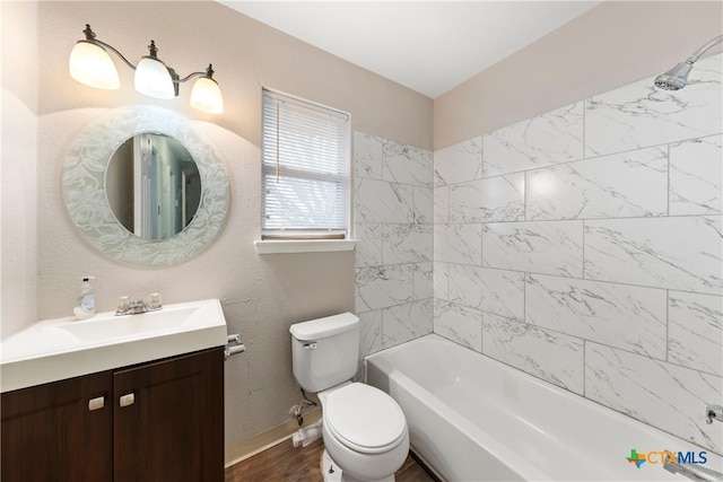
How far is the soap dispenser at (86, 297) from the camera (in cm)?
108.9
